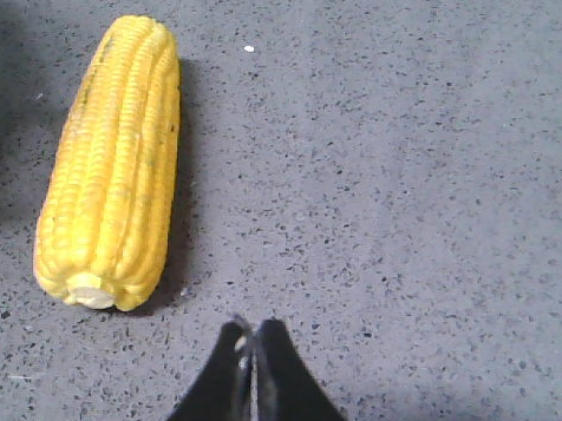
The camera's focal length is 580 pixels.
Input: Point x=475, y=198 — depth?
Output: 27 cm
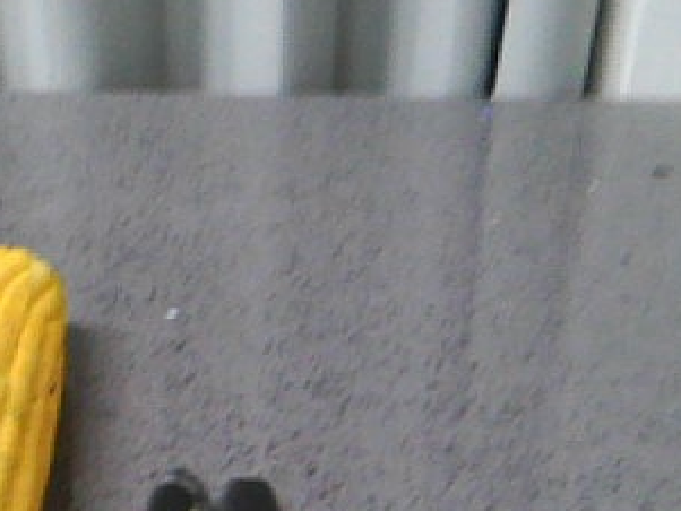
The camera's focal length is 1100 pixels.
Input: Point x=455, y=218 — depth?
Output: 51 cm
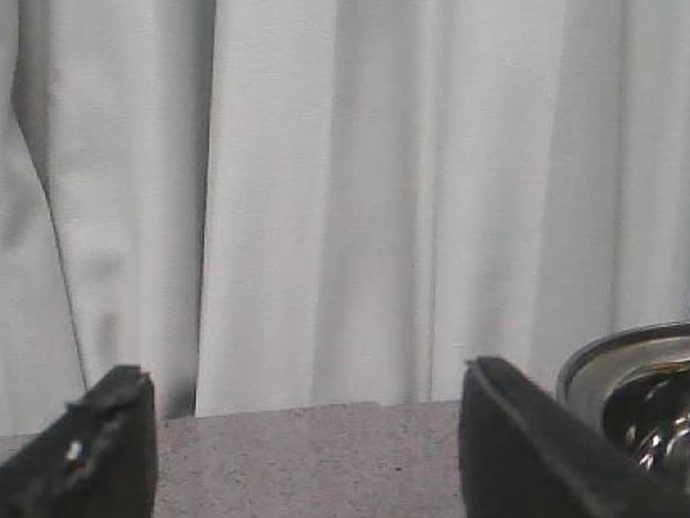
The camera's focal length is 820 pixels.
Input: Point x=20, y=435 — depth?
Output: 57 cm
